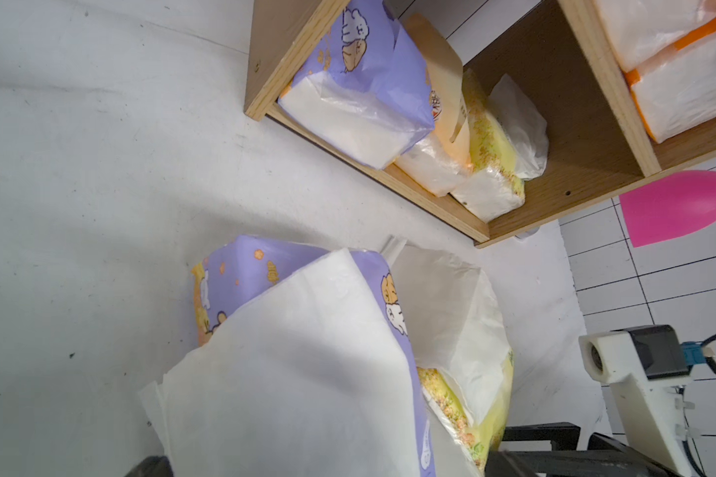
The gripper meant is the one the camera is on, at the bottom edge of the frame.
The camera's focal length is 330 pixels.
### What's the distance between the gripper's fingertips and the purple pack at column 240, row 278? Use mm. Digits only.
67

